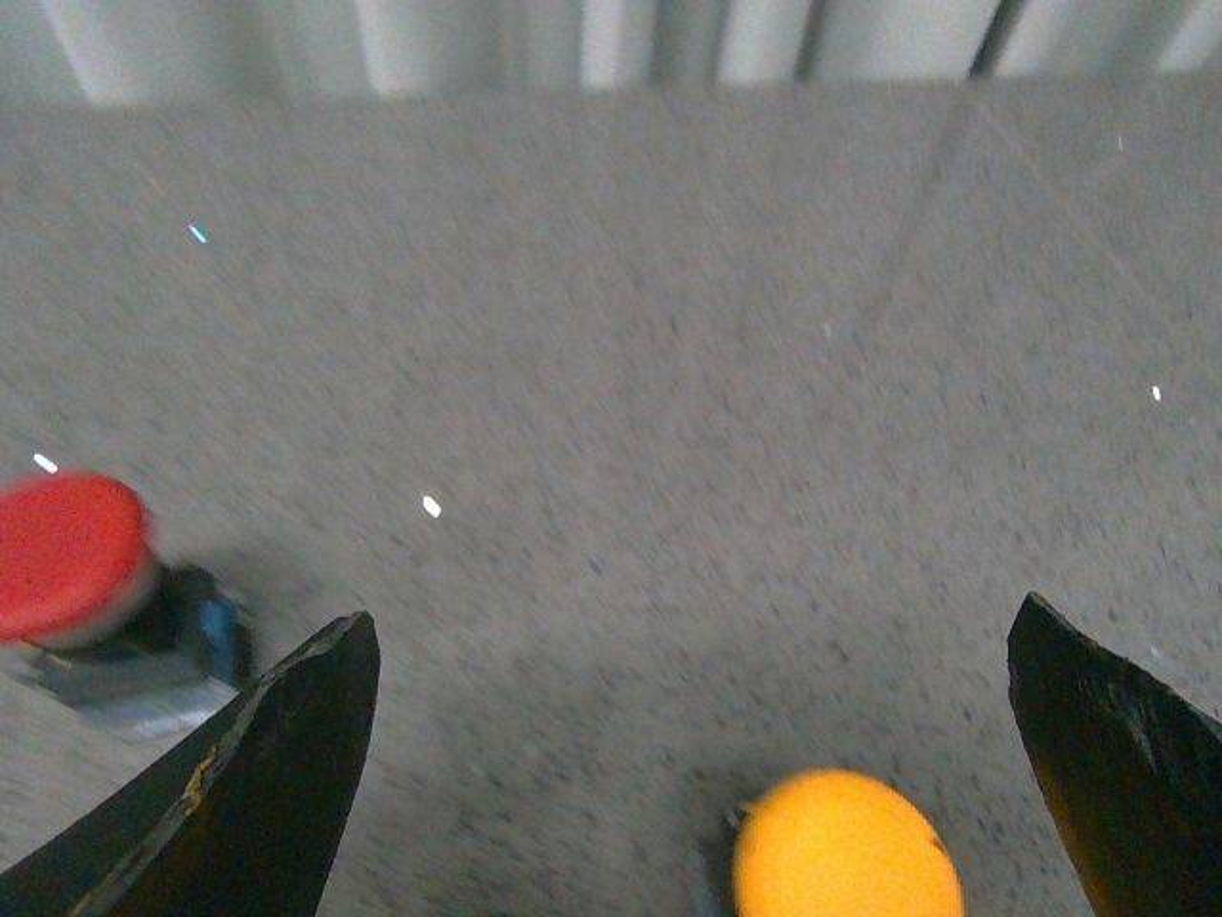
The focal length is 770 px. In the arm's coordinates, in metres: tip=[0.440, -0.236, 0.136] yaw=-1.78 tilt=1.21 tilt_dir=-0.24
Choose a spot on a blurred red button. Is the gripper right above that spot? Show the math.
Blurred red button: pixel (67, 556)
Going straight down, the gripper lands at: (598, 844)
Gap right in the image ≈ -0.110 m
Gap up in the image ≈ 0.031 m
Image right, in the arm's axes = (cos(yaw), sin(yaw)) = (cos(-1.78), sin(-1.78)) = (-0.208, -0.978)
Image up, in the arm's axes = (-sin(yaw), cos(yaw)) = (0.978, -0.208)
Move = gap right * image right + gap up * image up = -0.110 * (-0.208, -0.978) + 0.031 * (0.978, -0.208) = (0.053, 0.101) m
New position = tip + move = (0.440, -0.236) + (0.053, 0.101) = (0.493, -0.135) m
Distance to move = sqrt(0.053^2 + 0.101^2) = 0.114 m
Lined up (within 0.02 m)? 0.114 >= 0.02, so no
